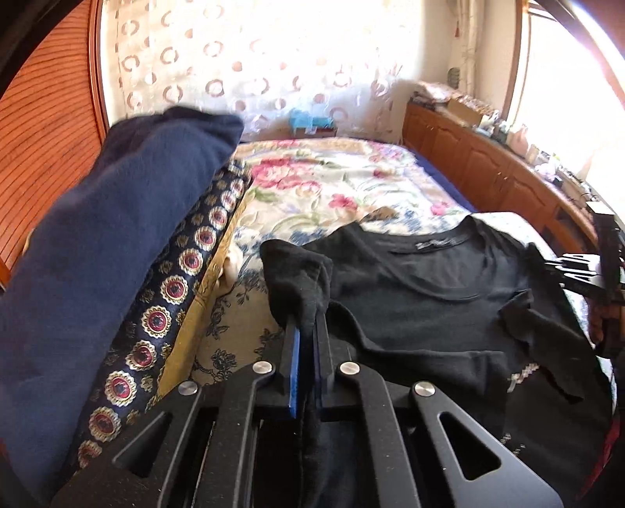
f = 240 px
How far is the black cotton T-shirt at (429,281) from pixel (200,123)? Just about 22.1 centimetres.
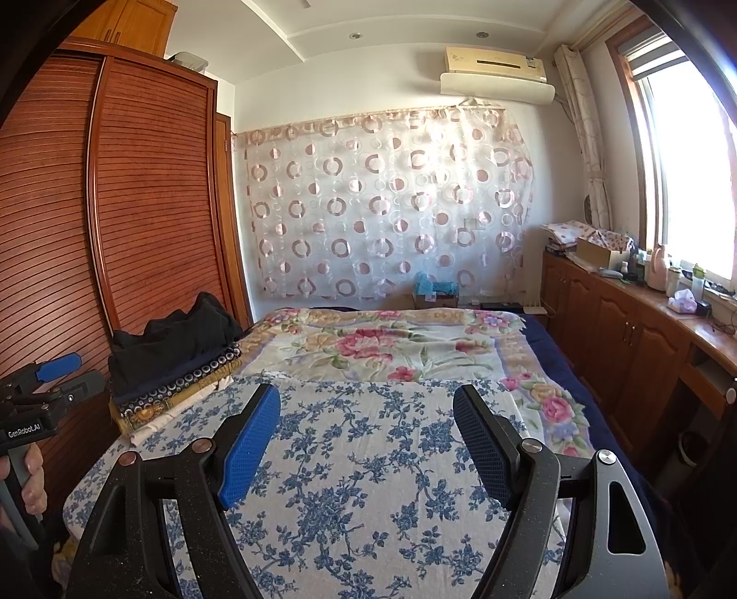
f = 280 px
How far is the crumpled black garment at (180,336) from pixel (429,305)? Just about 177.2 centimetres.
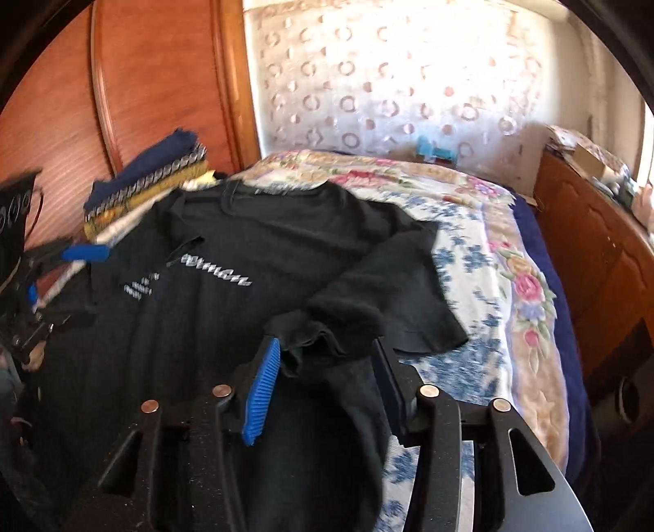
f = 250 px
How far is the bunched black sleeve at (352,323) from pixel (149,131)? Just about 110.6 centimetres.
